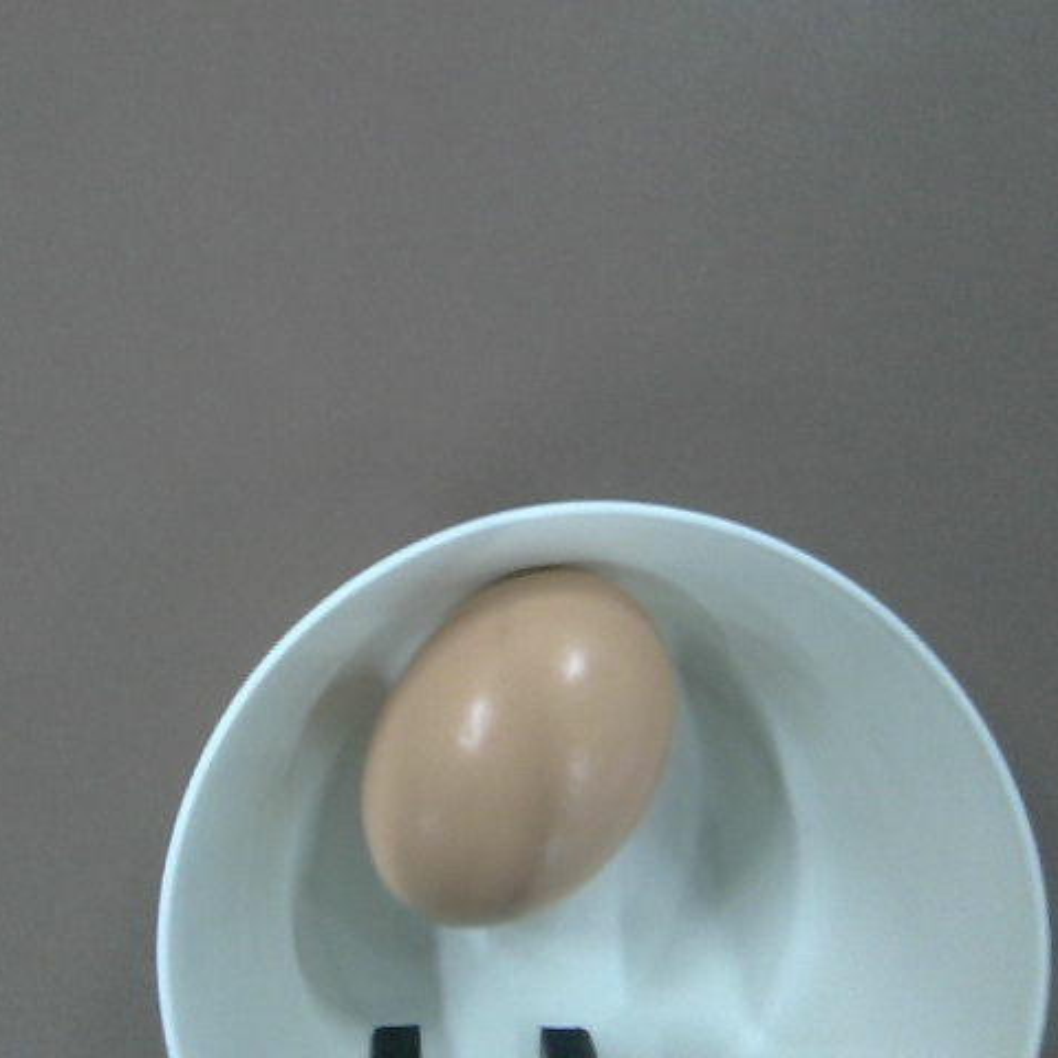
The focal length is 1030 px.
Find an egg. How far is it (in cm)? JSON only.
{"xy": [519, 750], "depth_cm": 14.7}
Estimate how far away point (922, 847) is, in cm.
16.0
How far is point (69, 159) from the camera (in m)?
0.196
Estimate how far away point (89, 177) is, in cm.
19.6
